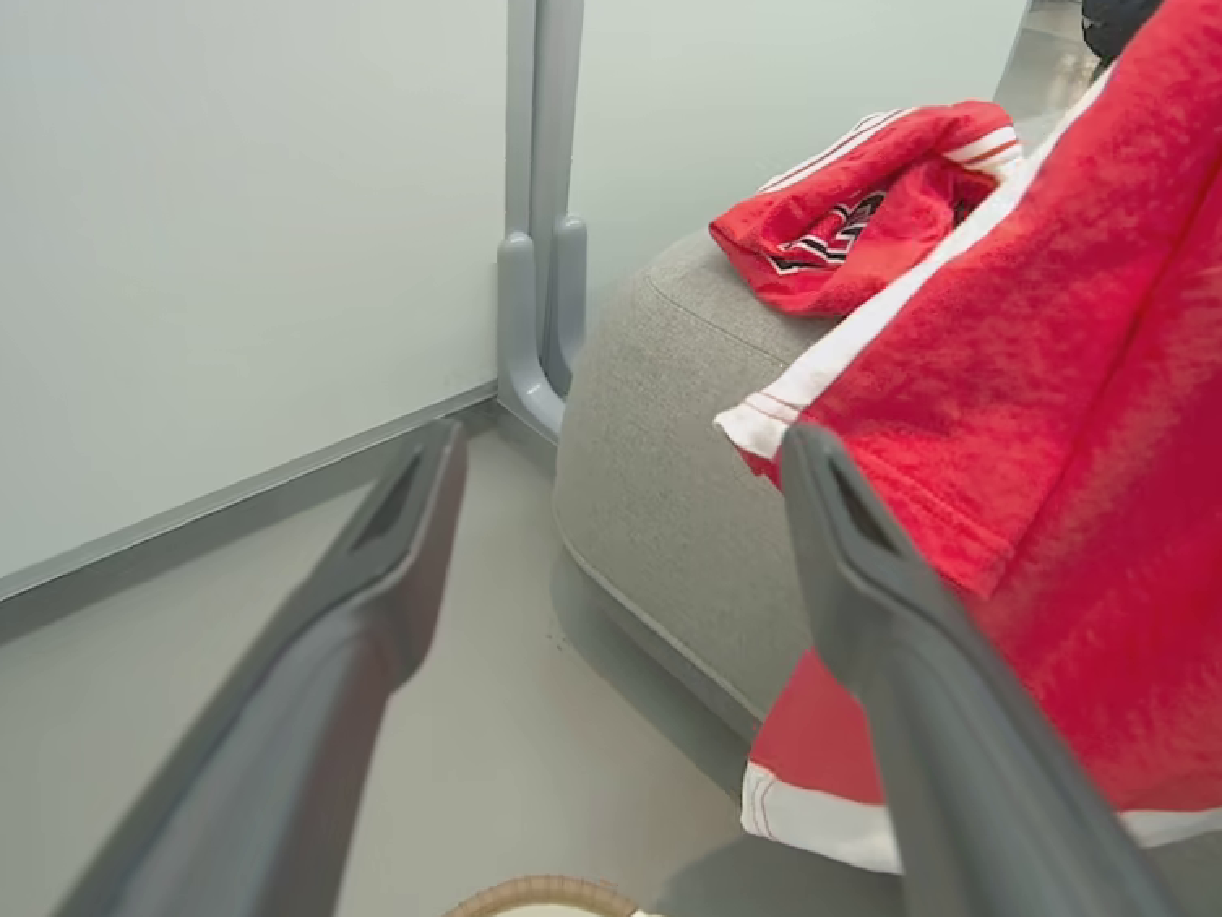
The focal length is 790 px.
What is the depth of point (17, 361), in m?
0.53
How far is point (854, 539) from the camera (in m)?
0.10
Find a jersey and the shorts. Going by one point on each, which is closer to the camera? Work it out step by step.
Jersey: at (862, 195), depth ≈ 44.8 cm
Shorts: at (1200, 450), depth ≈ 21.3 cm
Depths: 21.3 < 44.8
Answer: shorts
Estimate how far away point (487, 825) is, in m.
0.56
